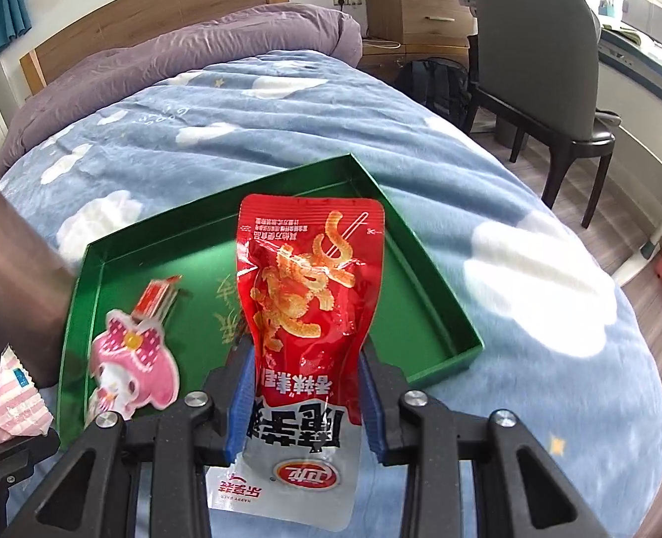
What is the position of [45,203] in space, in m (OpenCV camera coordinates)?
(-0.531, -0.121, 0.376)

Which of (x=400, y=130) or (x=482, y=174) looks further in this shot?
(x=400, y=130)

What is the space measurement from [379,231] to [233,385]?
8.0cm

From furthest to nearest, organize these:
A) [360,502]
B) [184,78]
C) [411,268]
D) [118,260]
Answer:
1. [184,78]
2. [118,260]
3. [411,268]
4. [360,502]

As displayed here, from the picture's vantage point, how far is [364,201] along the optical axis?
0.13 meters

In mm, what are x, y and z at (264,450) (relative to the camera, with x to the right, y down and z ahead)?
(-24, 69, 100)

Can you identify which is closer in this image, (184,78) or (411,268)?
(411,268)

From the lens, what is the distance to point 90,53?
0.92 m

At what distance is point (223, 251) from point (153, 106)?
60.9 cm

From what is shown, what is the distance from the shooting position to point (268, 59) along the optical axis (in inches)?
30.08

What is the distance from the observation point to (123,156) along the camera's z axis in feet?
1.38

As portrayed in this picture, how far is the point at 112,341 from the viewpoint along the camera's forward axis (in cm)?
19.9

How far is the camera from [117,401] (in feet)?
0.56

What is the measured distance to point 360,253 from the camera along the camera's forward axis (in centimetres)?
12.1

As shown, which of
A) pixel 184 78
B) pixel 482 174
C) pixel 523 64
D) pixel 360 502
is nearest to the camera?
pixel 360 502

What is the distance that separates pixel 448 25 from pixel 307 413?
5.877 feet

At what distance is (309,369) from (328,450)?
0.03 meters

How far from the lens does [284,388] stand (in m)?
0.11

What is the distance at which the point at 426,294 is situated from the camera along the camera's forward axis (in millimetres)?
217

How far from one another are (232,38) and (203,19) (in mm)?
629

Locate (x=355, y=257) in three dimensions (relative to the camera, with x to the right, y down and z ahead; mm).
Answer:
(10, -4, 121)

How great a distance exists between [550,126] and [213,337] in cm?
88.5
